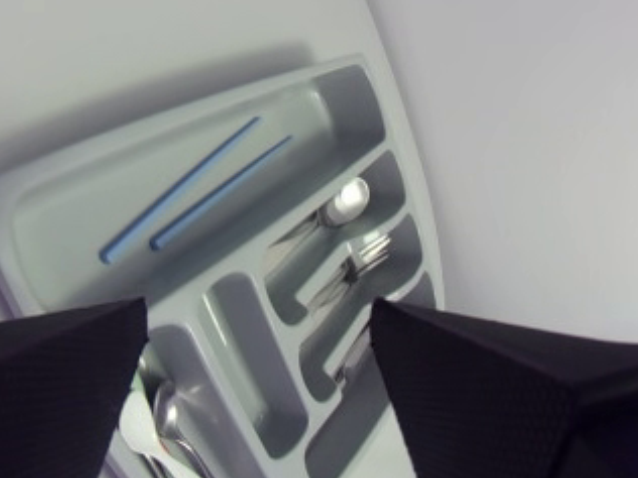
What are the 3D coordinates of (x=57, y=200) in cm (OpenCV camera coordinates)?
(-12.9, -1.7, 20.1)

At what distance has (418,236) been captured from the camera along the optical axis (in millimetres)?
457

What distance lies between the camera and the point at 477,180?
0.68 metres

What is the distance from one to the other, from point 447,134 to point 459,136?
19 millimetres

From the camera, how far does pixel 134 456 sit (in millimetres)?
188

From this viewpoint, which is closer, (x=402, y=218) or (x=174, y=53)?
(x=174, y=53)

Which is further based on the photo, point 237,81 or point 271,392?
point 237,81

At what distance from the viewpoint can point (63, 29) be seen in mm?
209

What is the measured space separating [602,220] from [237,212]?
1.886ft

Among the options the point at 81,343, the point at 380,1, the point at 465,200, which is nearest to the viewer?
the point at 81,343

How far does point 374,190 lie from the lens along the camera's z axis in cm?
44.6

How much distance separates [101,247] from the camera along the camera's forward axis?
22.1 centimetres

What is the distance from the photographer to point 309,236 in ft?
1.27

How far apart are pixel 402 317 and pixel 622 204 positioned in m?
0.66

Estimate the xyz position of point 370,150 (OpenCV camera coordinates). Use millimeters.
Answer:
(45, -76, 392)

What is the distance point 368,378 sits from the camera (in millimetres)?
407

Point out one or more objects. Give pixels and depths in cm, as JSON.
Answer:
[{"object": "spoons", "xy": [172, 436], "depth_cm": 23.8}]

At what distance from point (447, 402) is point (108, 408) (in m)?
0.07
